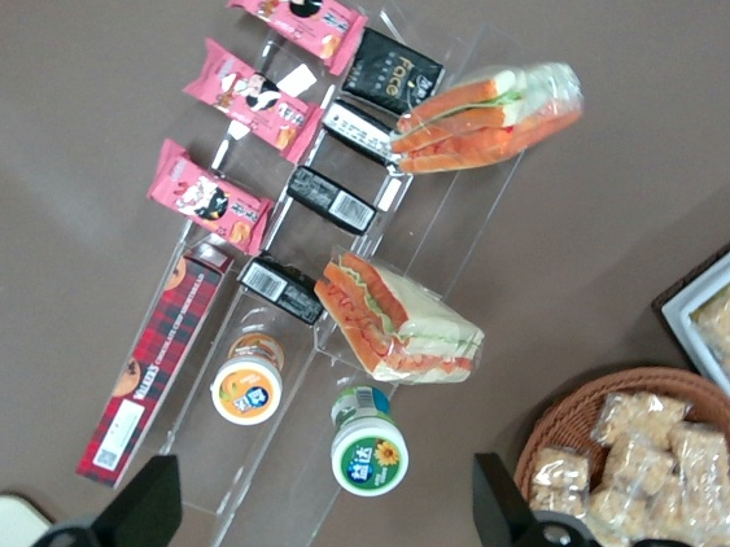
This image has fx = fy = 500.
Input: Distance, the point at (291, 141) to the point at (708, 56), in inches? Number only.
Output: 18.4
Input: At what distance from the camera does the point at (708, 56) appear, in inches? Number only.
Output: 21.7
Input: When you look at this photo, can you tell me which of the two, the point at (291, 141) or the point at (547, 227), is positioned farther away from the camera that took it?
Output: point at (547, 227)
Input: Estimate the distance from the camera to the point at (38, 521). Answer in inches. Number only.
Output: 23.0
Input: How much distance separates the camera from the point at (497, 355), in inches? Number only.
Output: 23.5
